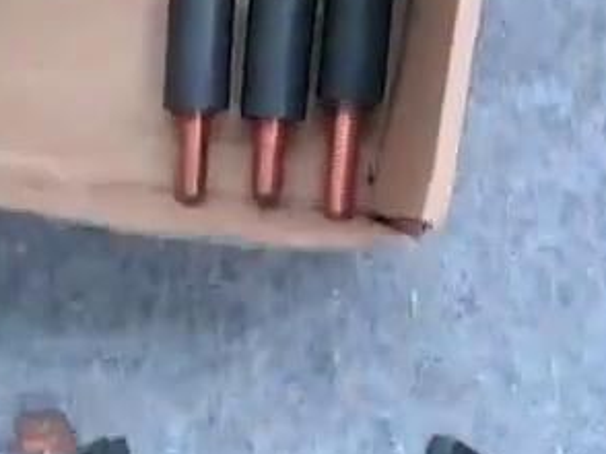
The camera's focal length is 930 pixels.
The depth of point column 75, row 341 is 26.8 centimeters.
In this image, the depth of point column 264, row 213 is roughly 24.6 centimeters.
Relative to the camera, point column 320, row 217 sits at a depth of 24.8 centimeters.
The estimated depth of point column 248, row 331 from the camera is 26.7 centimeters.
